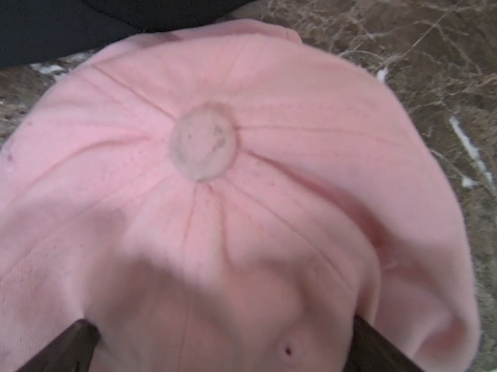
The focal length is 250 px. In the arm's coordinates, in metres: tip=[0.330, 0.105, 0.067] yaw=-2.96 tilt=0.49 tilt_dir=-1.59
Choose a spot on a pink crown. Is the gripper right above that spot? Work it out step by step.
Pink crown: pixel (201, 141)
Spot straight below the gripper: (209, 278)
Gap right in the picture ≈ -0.007 m
Gap up in the picture ≈ 0.064 m
Picture right, in the arm's axes = (cos(yaw), sin(yaw)) = (cos(-2.96), sin(-2.96)) = (-0.984, -0.181)
Picture up, in the arm's axes = (-sin(yaw), cos(yaw)) = (0.181, -0.984)
Move = gap right · picture right + gap up · picture up = -0.007 · (-0.984, -0.181) + 0.064 · (0.181, -0.984) = (0.018, -0.062) m
Goal = tip + move = (0.330, 0.105) + (0.018, -0.062) = (0.348, 0.043) m
Length of the move = √(0.018² + (-0.062)²) = 0.065 m
Lined up (within 0.02 m)? 0.065 ≥ 0.02, so no
